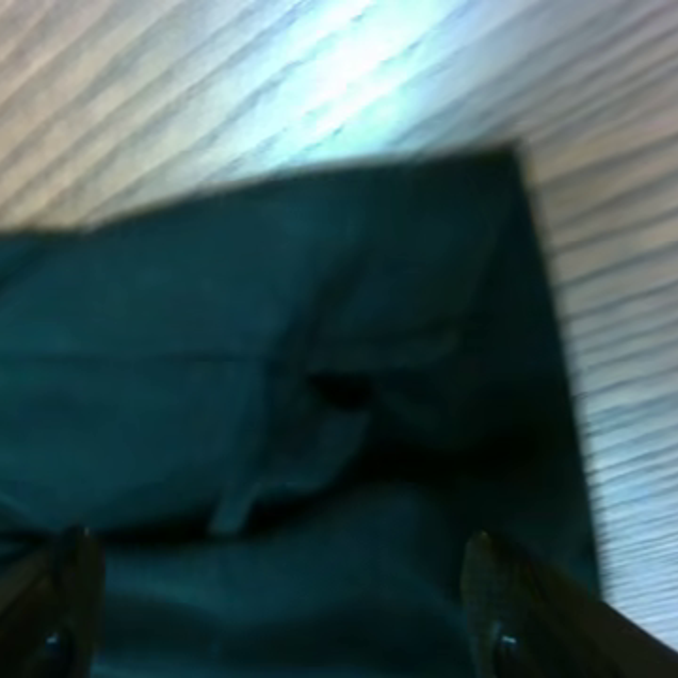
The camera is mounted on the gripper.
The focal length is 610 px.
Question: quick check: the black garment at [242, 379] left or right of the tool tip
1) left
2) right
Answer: 1

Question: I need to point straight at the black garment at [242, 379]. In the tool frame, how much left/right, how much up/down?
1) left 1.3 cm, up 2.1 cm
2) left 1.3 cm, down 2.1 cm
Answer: 2

